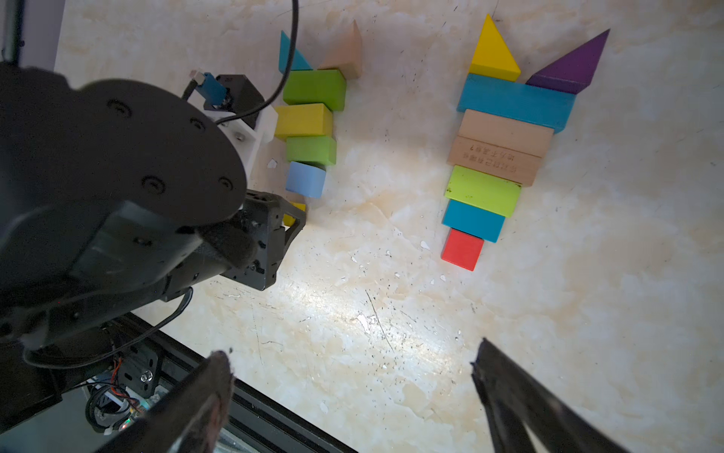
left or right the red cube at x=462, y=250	right
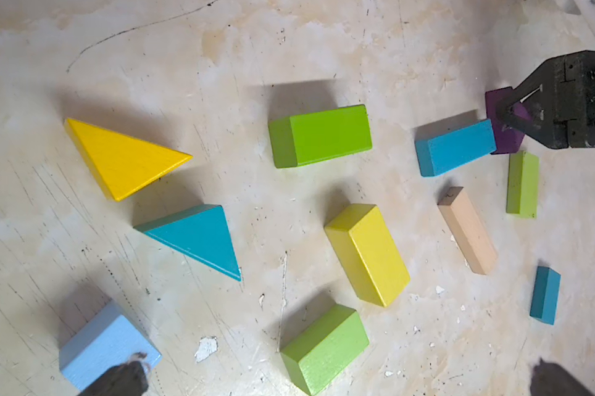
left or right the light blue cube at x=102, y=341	left
